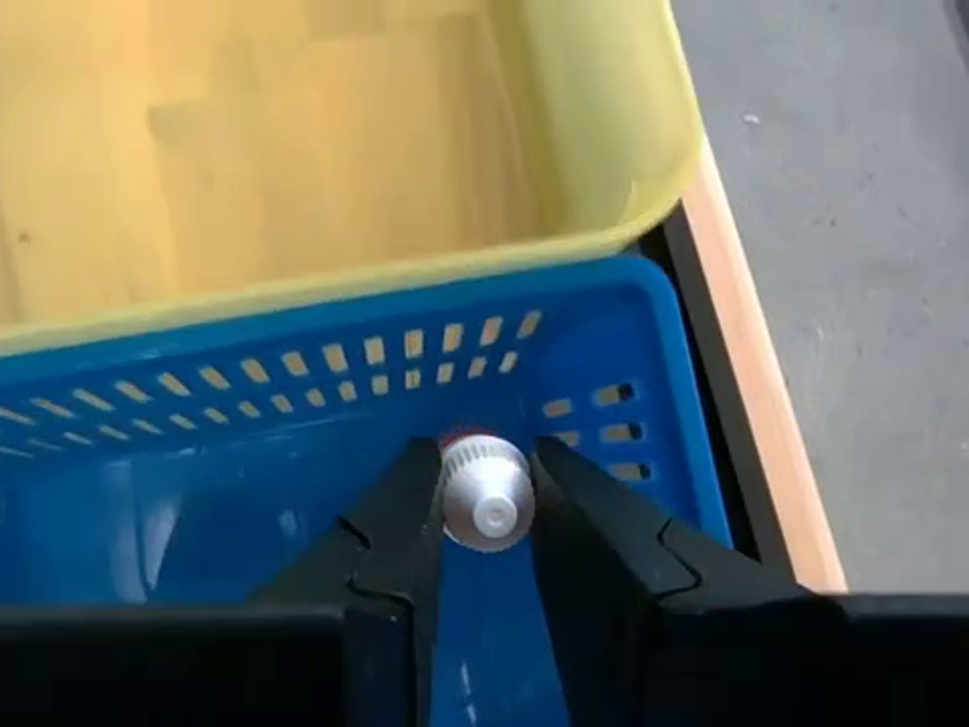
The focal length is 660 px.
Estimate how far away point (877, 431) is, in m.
1.022
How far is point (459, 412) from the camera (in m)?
0.151
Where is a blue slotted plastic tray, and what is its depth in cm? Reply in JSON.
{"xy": [95, 503], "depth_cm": 14.6}
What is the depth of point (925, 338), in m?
1.053
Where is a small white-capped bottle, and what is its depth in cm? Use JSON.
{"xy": [481, 495], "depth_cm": 9.5}
